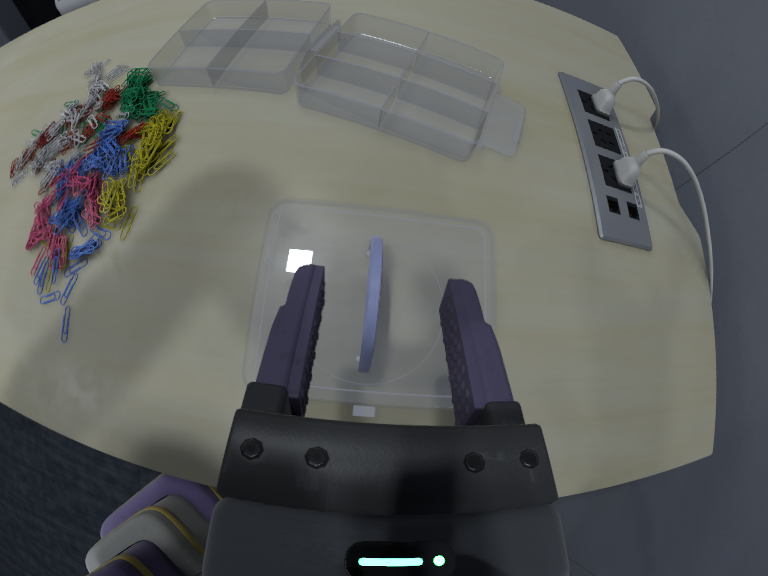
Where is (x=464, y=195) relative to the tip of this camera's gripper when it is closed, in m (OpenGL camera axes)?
(0.058, 0.067, -0.110)

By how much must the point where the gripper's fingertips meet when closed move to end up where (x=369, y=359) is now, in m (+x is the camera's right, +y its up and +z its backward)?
(-0.008, -0.035, -0.039)

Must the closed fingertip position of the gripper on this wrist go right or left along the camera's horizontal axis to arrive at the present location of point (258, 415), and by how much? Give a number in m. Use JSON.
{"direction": "left", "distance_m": 0.026}

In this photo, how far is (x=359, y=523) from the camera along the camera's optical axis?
2.00 inches

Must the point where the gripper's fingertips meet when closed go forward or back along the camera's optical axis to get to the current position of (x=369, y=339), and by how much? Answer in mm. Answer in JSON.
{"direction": "forward", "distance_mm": 31}

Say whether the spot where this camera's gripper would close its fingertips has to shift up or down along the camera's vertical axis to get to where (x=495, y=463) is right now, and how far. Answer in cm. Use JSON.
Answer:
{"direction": "down", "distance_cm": 3.6}

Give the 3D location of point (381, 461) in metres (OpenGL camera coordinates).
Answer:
(0.000, -0.034, -0.061)

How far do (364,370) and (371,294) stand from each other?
4.7 cm

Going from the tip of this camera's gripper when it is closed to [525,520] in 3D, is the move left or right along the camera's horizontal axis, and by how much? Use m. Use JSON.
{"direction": "right", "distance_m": 0.027}

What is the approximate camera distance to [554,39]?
321 millimetres

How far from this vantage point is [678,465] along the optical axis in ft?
0.662

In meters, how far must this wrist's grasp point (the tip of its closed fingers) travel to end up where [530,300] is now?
0.138

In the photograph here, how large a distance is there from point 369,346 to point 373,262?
0.040m

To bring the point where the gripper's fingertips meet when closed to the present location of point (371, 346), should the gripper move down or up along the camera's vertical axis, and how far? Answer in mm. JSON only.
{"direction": "down", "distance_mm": 28}

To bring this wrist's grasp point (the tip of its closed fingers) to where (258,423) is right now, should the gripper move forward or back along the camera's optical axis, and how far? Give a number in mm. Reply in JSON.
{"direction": "back", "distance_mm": 67}

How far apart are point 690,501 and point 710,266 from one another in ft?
0.928

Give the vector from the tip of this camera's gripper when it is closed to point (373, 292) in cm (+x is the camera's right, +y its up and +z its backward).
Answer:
(-0.5, -0.2, -2.9)

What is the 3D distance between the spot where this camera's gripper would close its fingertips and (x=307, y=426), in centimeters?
7.3

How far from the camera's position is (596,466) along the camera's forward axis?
0.198m

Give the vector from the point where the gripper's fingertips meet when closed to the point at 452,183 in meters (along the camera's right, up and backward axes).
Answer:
(0.050, 0.077, -0.111)
